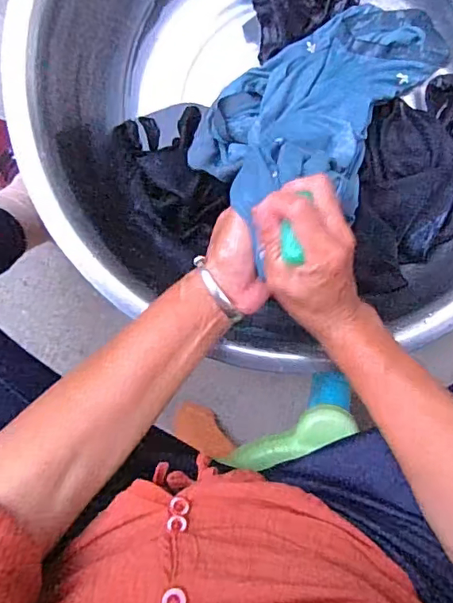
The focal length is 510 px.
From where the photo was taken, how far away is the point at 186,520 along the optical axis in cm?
31.4

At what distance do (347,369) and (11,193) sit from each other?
0.442 metres

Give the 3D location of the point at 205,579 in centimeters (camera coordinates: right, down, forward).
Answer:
(-0.8, 13.6, 26.2)

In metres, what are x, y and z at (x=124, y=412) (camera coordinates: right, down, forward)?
(-0.063, 0.070, 0.342)

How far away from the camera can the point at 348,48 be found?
1.875 ft

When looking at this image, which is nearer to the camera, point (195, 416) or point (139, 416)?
point (139, 416)

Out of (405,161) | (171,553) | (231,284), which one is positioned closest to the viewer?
(171,553)

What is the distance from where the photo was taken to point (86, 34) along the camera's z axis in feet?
1.766

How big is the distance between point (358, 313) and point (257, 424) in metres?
0.362

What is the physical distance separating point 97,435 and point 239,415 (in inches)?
15.59

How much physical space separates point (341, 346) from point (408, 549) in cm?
14.4

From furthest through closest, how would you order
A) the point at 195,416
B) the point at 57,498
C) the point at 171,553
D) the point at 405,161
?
the point at 195,416
the point at 405,161
the point at 57,498
the point at 171,553

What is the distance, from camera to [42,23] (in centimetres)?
49.6

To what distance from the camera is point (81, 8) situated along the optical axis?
0.520 m

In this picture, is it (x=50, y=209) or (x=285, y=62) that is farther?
(x=285, y=62)

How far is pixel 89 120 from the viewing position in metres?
0.583

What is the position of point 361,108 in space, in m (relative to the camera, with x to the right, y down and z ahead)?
(0.155, -0.219, 0.544)

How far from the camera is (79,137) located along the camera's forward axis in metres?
0.570

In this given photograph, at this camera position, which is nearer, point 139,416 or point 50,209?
point 139,416

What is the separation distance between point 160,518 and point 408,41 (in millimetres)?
568

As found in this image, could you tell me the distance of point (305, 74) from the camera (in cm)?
56.5

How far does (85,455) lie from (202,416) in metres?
0.344

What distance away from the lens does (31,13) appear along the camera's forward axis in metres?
0.487
